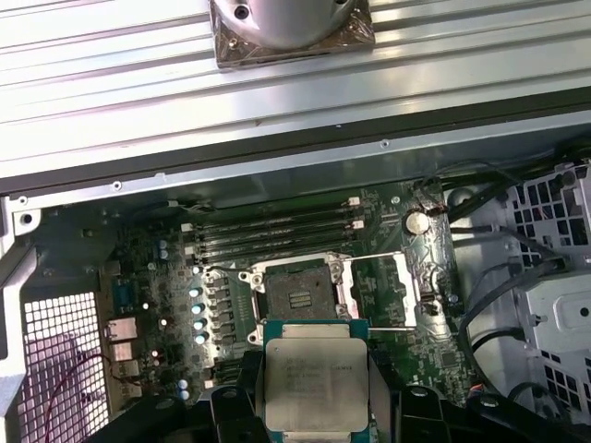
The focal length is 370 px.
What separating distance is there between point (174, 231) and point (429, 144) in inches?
9.30

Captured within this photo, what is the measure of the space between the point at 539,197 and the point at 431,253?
0.314ft

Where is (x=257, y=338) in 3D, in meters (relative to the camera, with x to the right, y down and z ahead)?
(-0.032, 0.099, 0.320)

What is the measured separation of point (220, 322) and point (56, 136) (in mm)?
246

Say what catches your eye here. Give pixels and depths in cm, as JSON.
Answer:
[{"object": "cpu cover", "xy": [378, 290], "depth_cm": 32.6}]

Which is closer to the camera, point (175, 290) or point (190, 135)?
point (175, 290)

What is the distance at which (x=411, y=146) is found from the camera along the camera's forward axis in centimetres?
18.5

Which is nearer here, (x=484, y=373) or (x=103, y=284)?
(x=103, y=284)

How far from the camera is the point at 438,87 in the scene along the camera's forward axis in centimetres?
35.7

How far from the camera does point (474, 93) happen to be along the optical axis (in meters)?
0.352

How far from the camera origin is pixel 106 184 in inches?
7.35

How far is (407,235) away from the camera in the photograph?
1.078 ft

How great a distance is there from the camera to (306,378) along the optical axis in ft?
0.501

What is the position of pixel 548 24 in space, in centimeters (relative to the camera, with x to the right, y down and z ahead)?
(25.3, -20.0, 35.9)

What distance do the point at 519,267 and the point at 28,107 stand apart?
1.629ft

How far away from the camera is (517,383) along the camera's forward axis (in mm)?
330

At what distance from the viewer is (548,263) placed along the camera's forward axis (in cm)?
26.0

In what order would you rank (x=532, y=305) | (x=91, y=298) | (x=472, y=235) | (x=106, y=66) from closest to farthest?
(x=532, y=305) < (x=91, y=298) < (x=472, y=235) < (x=106, y=66)
